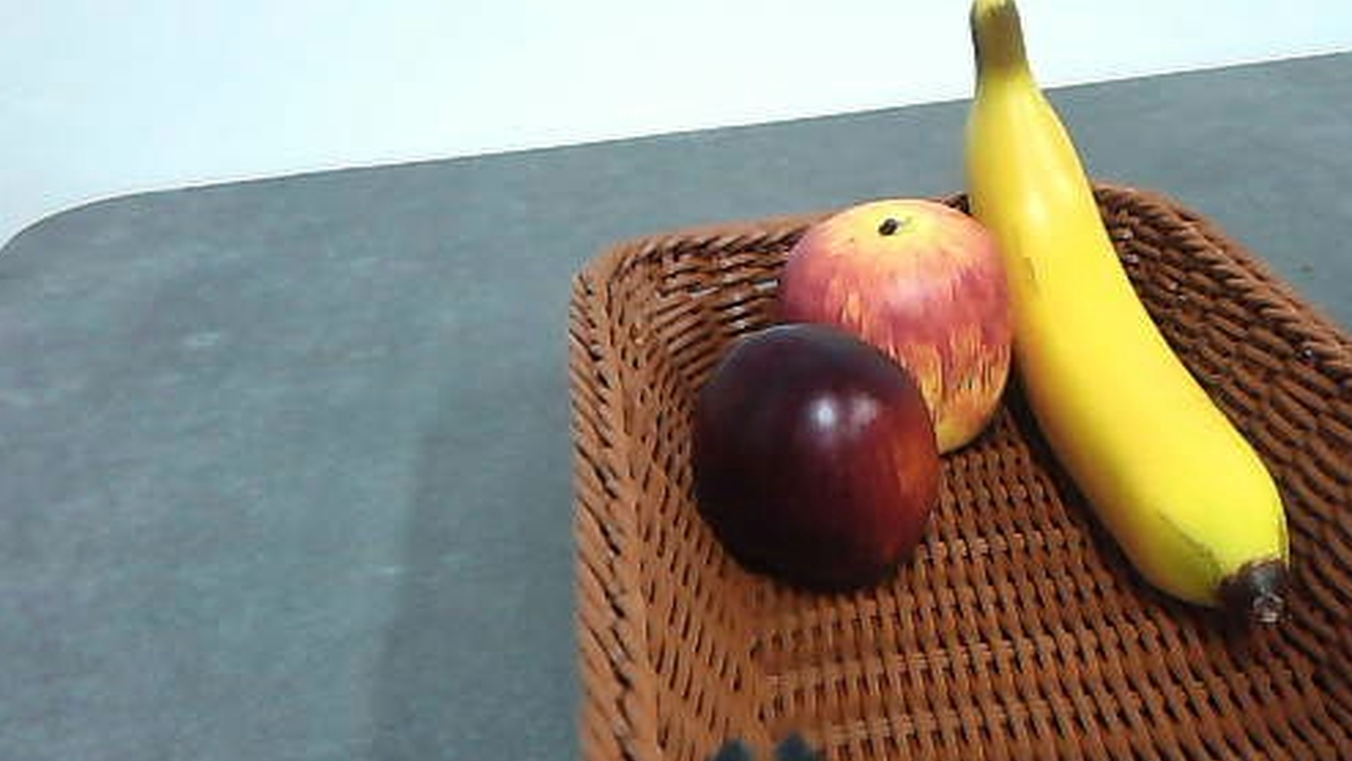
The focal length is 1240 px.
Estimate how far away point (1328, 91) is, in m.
0.669
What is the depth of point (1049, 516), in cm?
34.7
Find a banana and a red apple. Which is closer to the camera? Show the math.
Banana: pixel (1178, 488), depth ≈ 29.3 cm
Red apple: pixel (904, 272), depth ≈ 34.1 cm
Comparison: 29.3 < 34.1
Closer: banana
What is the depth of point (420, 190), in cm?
65.0
